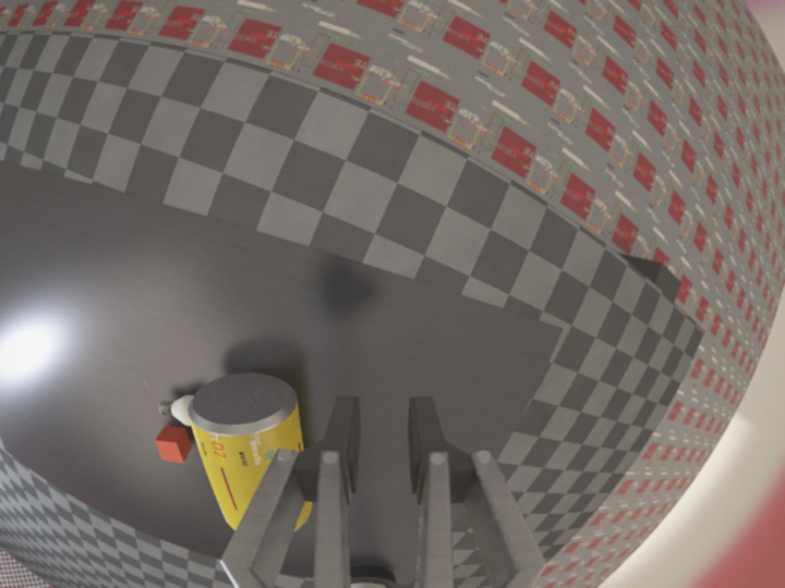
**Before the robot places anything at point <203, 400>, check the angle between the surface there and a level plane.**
approximately 90 deg

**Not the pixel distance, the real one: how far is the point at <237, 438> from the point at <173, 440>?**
approximately 11.1 centimeters

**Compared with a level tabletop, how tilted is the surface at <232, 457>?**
approximately 1 deg

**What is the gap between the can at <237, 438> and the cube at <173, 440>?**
approximately 3.6 centimeters

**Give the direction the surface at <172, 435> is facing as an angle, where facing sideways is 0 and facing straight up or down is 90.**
approximately 0 deg

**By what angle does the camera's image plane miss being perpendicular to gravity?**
approximately 16 deg

